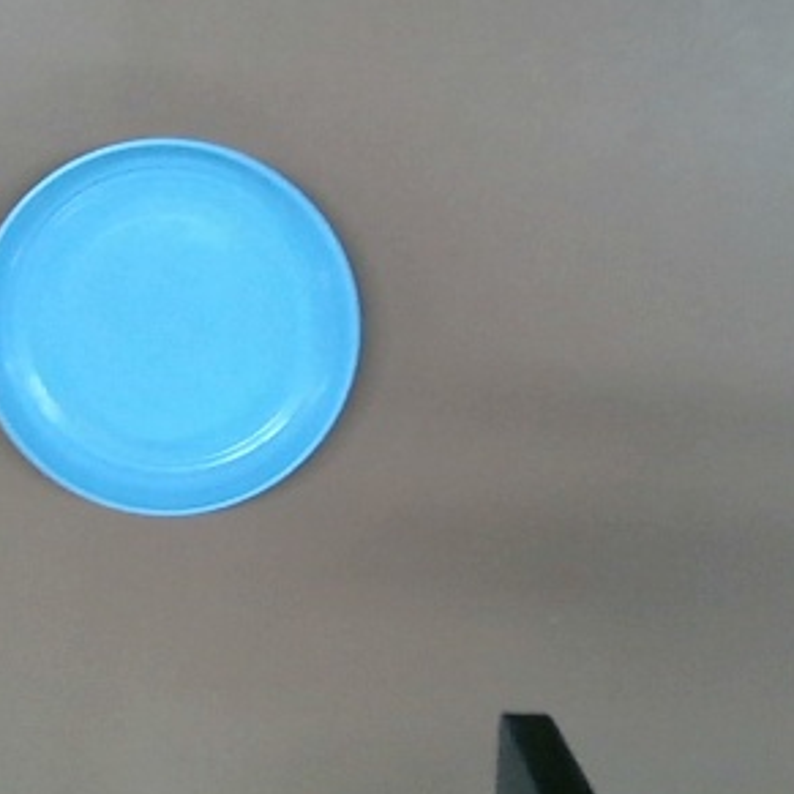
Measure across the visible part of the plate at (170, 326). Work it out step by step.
Real size ≈ 19.9 cm
Opposite edges: (166, 140), (166, 514)
Size in pixels = 514 - 140 = 374 px
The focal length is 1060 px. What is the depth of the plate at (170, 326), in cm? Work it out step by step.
Depth = focal length × real size / size in pixels = 1060 × 19.9 / 374 = 56.4 cm
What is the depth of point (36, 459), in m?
0.562
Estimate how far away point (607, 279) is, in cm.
57.2
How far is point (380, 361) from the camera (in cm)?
57.8
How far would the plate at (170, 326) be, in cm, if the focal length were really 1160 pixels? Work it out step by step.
Depth = focal length × real size / size in pixels = 1160 × 19.9 / 374 = 61.7 cm
